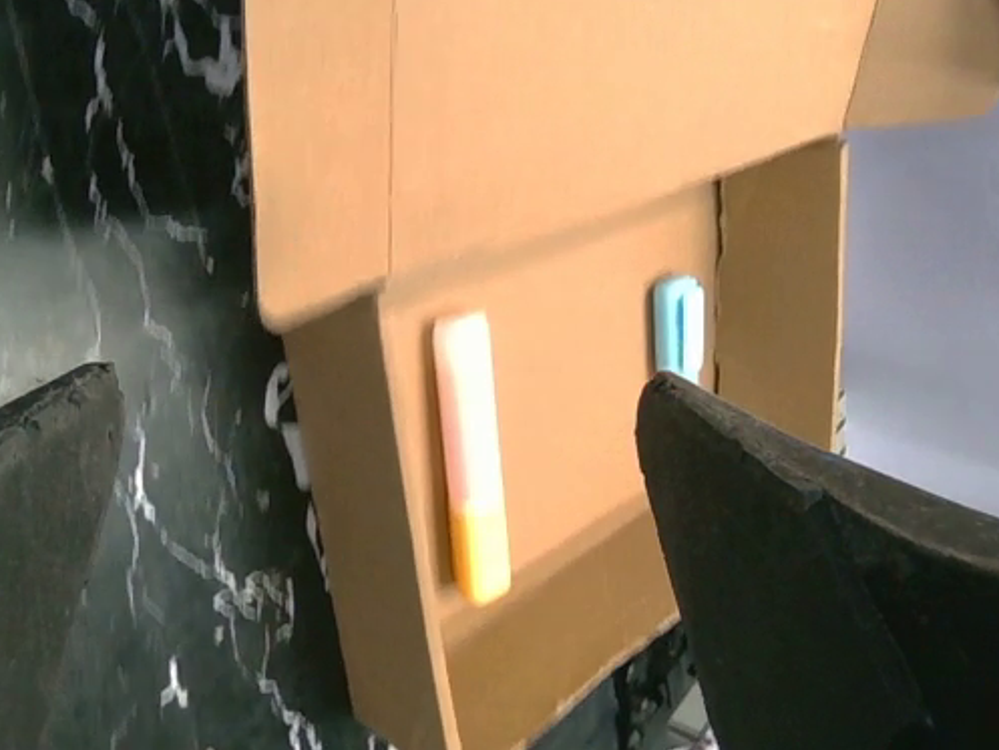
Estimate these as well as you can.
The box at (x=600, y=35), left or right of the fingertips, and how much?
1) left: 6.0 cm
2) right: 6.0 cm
2

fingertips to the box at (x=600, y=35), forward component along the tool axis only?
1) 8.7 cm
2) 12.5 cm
2

